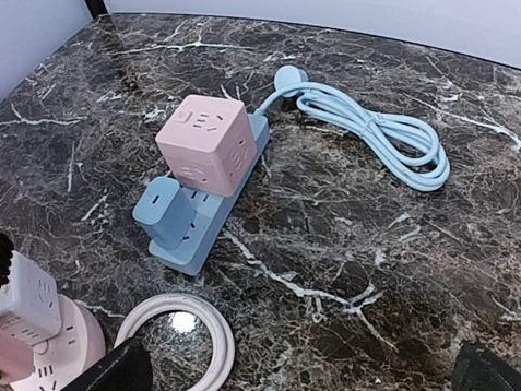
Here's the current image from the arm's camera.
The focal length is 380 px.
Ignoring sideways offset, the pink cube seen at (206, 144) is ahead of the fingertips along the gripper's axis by 19.7 centimetres.
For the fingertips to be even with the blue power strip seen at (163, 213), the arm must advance 16.3 centimetres.
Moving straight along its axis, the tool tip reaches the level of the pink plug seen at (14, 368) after 4.0 centimetres.
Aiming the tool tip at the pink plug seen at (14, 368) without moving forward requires 19.2 centimetres to the left and 10.4 centimetres down.
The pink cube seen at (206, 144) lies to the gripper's left.
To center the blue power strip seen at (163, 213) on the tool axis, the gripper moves 10.4 centimetres to the left and 5.1 centimetres down.
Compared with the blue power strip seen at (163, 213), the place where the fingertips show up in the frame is lower.
